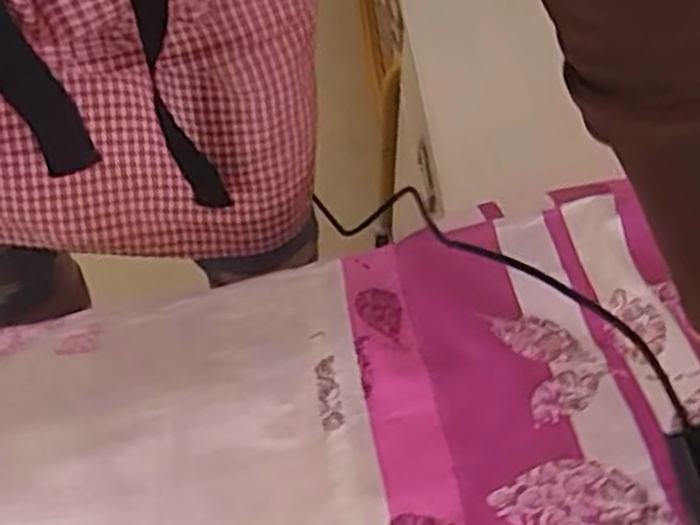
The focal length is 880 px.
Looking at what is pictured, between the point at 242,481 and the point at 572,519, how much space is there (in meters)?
0.18

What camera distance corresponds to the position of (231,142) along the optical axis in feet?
2.17

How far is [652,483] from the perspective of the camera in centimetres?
48.2

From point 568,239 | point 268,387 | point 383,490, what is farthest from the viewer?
point 568,239

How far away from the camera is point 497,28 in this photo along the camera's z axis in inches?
30.69

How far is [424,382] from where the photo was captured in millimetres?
534

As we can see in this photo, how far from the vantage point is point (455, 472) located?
1.635 feet

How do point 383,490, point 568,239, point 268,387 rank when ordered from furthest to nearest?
point 568,239
point 268,387
point 383,490

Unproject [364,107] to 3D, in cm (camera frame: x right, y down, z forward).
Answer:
(2.1, -21.6, 121.3)

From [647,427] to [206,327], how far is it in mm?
286

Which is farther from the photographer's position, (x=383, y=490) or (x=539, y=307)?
(x=539, y=307)

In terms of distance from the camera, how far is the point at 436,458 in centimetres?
50.4

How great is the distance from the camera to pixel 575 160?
27.16 inches

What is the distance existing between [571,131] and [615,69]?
406mm

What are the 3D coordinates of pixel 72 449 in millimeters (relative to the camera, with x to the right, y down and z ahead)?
(-160, 108, 526)

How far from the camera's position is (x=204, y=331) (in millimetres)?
587

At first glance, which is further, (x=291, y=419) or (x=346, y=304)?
(x=346, y=304)

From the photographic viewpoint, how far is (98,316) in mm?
619

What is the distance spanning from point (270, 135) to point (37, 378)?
236 millimetres

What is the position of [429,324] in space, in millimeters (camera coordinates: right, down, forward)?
(52, 40, 568)

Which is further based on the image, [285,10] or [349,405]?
[285,10]

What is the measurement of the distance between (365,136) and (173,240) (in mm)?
534

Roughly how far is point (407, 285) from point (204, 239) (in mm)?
213
